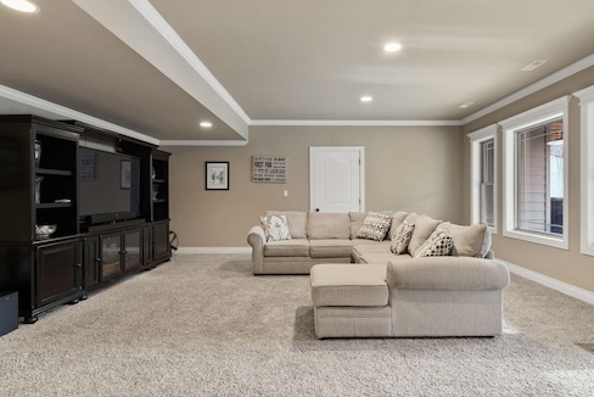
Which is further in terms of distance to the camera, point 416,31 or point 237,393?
point 416,31

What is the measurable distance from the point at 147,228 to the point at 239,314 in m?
2.78

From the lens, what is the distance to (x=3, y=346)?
2.97 m

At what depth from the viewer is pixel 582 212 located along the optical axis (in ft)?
12.4

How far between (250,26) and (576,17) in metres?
2.52

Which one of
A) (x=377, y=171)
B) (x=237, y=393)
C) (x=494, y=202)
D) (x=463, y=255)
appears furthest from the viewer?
(x=377, y=171)

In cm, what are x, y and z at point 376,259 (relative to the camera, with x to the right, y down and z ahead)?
(86, 65, 405)

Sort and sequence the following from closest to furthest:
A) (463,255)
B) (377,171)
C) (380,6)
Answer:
(380,6) < (463,255) < (377,171)

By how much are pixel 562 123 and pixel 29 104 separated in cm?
576

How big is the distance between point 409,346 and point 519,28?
2.65m

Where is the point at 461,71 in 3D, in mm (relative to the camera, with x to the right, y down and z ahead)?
(1827, -1408, 4061)

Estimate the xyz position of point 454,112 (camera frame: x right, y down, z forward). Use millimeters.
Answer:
(2669, -1453, 6234)

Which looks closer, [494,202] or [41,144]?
[41,144]

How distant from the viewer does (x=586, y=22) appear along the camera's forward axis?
9.32ft

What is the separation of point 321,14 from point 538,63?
8.37 ft

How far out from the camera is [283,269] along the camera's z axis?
206 inches

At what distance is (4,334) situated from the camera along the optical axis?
3.19 m

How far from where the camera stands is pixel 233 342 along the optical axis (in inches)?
114

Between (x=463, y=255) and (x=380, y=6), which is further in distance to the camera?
(x=463, y=255)

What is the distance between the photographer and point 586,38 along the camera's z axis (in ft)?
10.3

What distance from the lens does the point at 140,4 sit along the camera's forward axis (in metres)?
2.59

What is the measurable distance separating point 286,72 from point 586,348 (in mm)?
3625

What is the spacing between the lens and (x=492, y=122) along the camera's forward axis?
574 cm
